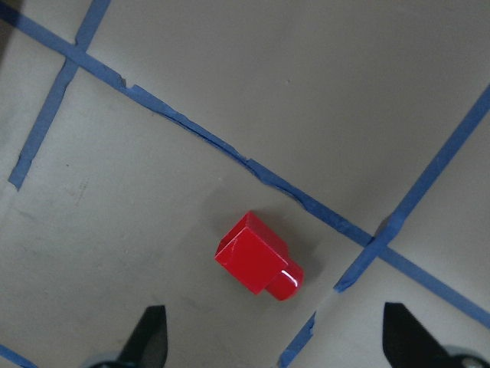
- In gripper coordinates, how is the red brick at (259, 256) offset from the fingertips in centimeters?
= left by 0.5, up by 0.8, forward by 5.8
